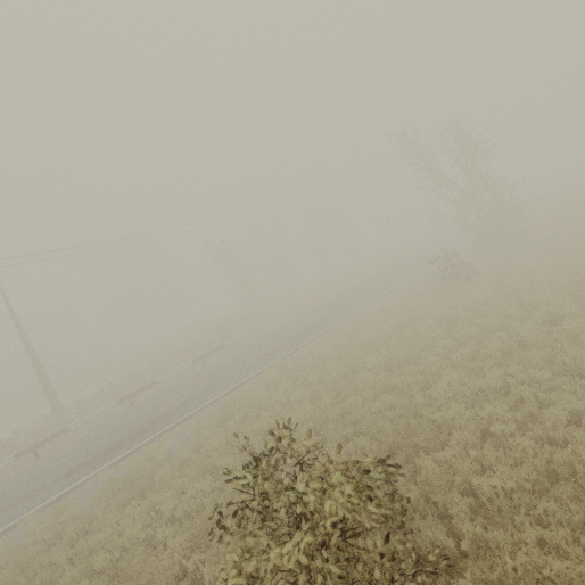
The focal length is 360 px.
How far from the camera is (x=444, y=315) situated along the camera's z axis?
15.5 m

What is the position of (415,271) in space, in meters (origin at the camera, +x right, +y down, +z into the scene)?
(9.49, -1.66, 27.73)

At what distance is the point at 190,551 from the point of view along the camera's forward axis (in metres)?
8.54

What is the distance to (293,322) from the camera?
1075 inches

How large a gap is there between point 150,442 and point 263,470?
11839 mm

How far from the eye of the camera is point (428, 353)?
42.5ft

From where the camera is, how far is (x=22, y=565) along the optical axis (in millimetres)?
10179

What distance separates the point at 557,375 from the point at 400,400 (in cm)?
393

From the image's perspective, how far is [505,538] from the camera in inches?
230

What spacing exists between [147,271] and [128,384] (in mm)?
30766

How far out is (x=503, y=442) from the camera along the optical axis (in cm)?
774

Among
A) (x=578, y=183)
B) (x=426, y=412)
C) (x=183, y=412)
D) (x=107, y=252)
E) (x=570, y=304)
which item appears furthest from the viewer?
(x=107, y=252)

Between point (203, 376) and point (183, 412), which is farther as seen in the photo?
point (203, 376)

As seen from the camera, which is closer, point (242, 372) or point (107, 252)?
point (242, 372)

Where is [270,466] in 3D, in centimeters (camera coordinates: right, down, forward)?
(-29, 233, 510)

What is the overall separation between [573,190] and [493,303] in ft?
95.3

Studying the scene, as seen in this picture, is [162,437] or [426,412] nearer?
[426,412]

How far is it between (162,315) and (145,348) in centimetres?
1780

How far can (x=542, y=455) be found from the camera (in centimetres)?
650

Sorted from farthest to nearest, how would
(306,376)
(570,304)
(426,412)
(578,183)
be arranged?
(578,183), (306,376), (570,304), (426,412)

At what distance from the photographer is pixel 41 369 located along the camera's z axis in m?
27.9
